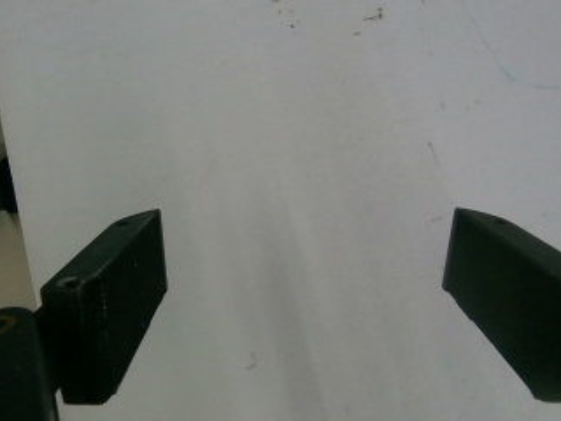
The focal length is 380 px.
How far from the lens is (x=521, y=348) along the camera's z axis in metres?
0.078

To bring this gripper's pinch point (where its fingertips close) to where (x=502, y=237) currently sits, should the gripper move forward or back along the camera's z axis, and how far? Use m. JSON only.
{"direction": "back", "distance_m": 0.030}

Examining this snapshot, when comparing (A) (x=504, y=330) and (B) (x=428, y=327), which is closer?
(A) (x=504, y=330)

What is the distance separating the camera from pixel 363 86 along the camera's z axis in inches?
9.20

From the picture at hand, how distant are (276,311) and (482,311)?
129 millimetres

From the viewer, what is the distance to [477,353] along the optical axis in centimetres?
20.3

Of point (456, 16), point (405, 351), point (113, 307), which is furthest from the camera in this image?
point (456, 16)

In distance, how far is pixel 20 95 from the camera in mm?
226

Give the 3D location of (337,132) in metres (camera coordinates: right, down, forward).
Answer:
(0.034, -0.046, 0.226)

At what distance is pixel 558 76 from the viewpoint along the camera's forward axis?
24.0cm

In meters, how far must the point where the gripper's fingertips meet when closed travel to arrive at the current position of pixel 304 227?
0.101

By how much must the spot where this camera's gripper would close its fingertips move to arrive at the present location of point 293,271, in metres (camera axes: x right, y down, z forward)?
(0.001, 0.025, 0.096)

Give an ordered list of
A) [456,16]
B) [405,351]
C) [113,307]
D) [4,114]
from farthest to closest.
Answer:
[456,16] > [4,114] > [405,351] > [113,307]

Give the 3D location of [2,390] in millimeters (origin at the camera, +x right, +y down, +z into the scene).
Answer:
(-38, 25, 50)

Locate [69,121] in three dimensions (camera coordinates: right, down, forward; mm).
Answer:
(-126, -53, 223)

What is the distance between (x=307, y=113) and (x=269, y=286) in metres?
0.104

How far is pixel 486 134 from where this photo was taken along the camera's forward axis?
0.230 m

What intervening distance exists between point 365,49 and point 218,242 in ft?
0.493

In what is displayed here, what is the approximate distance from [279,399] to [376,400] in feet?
0.163

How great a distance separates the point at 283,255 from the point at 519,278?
0.141m

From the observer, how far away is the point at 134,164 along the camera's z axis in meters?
0.218

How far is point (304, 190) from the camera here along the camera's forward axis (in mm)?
218

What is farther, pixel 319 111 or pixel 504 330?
pixel 319 111

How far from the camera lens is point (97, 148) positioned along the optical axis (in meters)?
0.220

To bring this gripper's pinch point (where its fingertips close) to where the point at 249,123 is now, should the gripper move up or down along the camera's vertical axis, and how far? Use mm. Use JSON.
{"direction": "up", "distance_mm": 60}

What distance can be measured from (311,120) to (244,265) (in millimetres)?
94
